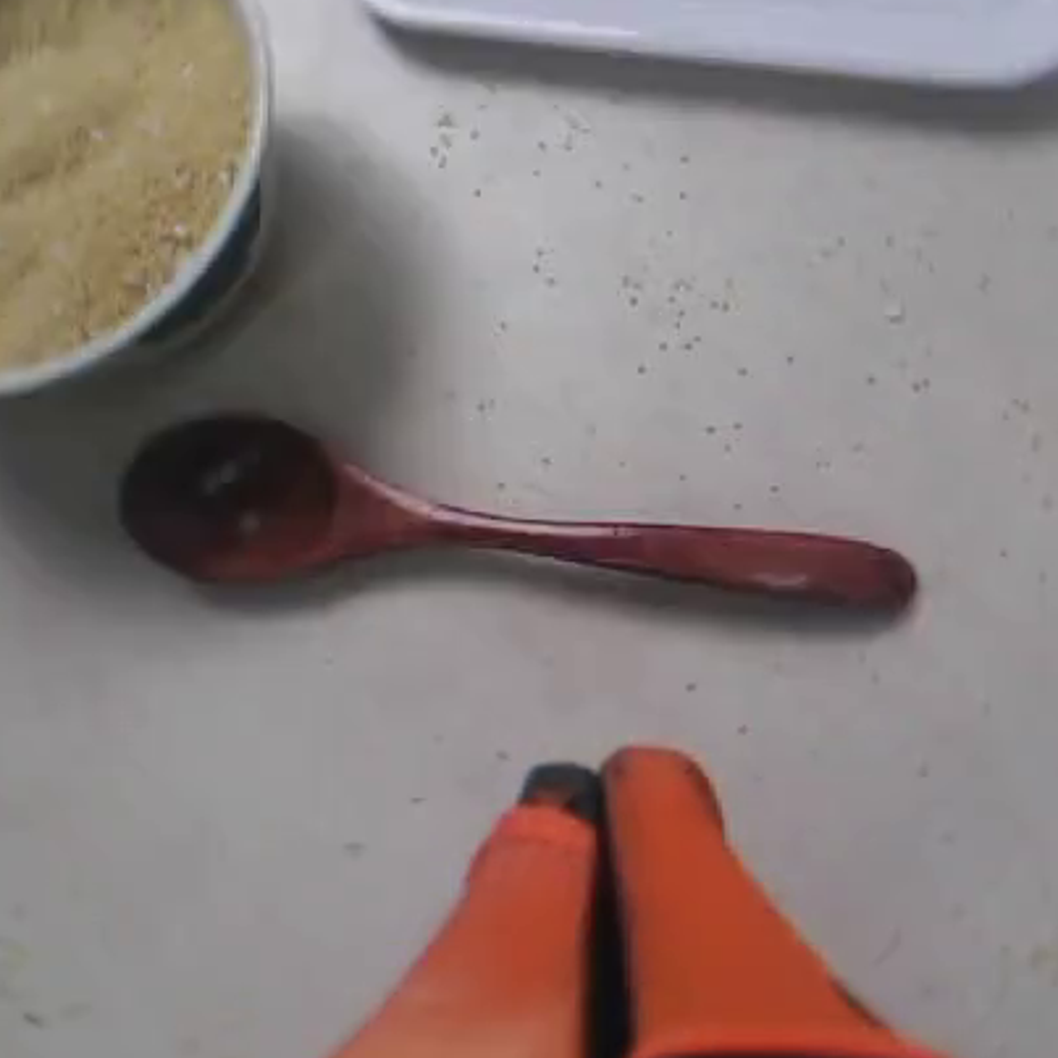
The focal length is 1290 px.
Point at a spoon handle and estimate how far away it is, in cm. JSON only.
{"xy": [786, 565], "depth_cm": 27.4}
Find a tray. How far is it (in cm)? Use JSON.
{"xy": [901, 9], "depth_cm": 30.5}
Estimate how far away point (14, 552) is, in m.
0.319
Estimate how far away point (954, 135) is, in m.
0.297
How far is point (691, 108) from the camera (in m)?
0.312
